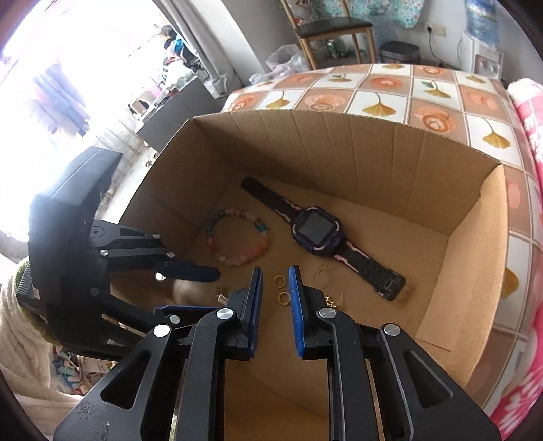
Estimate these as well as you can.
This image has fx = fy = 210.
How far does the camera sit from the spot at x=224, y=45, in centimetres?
106.5 centimetres
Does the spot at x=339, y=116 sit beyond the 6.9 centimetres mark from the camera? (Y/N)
Y
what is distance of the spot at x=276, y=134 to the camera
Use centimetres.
15.9 centimetres
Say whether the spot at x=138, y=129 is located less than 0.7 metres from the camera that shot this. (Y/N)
N
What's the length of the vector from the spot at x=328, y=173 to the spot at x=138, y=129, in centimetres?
130.6 centimetres
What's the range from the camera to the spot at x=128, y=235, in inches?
5.9 inches
